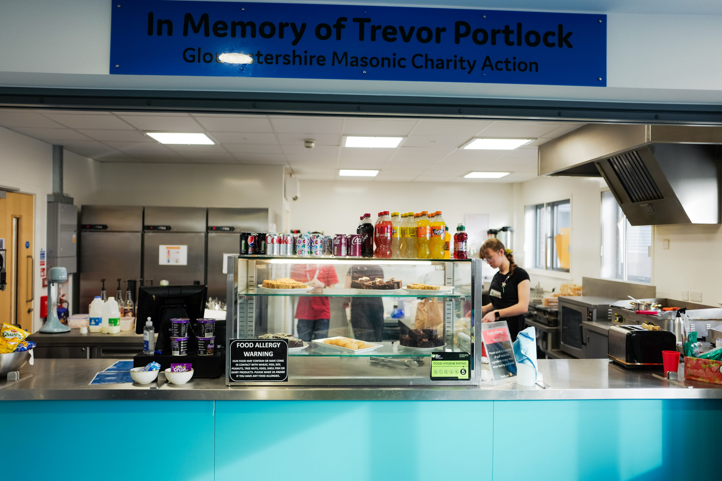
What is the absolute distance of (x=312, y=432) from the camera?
6.98 feet

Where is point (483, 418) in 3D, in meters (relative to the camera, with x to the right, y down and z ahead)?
(0.58, 0.84, 2.16)

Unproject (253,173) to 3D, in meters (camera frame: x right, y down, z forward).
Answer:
(-1.57, -0.97, 6.66)

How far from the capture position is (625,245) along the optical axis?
5395 mm

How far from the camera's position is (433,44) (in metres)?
1.88

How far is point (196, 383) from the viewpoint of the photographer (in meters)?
2.17

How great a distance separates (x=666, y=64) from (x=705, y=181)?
2.16 meters

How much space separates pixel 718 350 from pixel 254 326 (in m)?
2.36

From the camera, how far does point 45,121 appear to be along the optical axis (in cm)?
438

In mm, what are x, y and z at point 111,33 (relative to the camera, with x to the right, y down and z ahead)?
(-1004, -833, 1848)

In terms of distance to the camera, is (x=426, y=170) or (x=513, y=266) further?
(x=426, y=170)

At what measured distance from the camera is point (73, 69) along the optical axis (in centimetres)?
185

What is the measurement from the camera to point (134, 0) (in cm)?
184

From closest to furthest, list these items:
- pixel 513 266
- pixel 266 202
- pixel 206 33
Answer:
1. pixel 206 33
2. pixel 513 266
3. pixel 266 202

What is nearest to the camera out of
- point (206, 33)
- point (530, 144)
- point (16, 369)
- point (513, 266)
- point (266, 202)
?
point (206, 33)

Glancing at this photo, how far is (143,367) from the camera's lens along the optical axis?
2.24 meters

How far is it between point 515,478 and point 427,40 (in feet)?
6.62

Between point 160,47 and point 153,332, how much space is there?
4.63 feet

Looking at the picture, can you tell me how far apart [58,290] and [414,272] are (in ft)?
16.2

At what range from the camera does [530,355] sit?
2.25 metres

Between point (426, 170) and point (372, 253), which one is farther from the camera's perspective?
point (426, 170)

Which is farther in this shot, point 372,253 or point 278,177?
point 278,177

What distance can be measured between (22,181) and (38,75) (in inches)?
145
